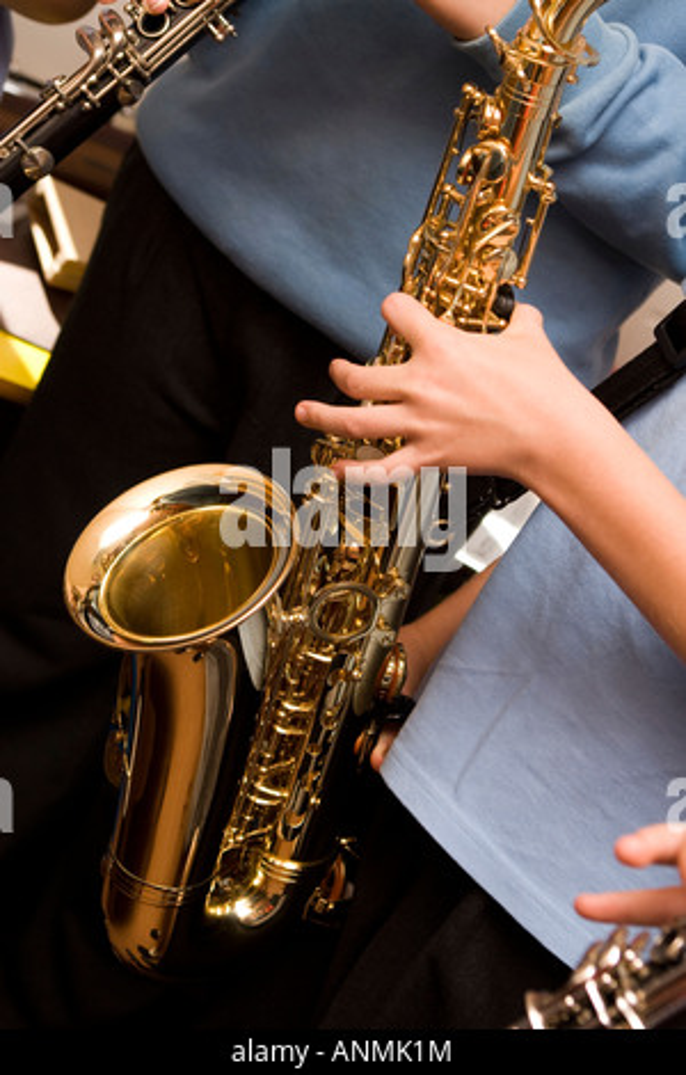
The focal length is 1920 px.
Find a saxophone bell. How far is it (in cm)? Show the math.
Pixel: (179, 685)
Edges: (152, 973), (197, 470)
Span in pixels = sqrt((197 - 152)**2 + (973 - 470)**2) = 505 px
Physical span ~ 27.0 cm
Depth = focal length * physical span / span in pixels = 1920 * 27.0 / 505 = 102.7 cm
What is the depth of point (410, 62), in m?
1.032
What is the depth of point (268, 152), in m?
1.075
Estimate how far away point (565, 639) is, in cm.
90.5
